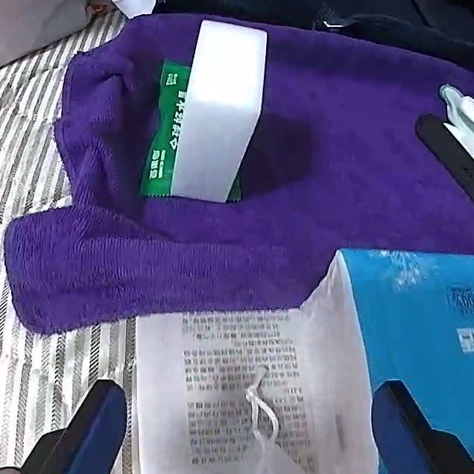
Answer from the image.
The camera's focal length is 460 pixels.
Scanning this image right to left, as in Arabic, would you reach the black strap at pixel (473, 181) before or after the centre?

before

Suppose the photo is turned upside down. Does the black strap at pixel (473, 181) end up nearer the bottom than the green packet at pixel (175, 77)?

no

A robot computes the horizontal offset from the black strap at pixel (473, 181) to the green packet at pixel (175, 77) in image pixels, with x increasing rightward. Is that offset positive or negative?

negative

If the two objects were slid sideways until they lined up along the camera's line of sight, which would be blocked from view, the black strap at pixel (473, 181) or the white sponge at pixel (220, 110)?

the black strap

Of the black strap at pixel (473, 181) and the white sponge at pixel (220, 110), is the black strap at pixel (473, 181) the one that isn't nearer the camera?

yes

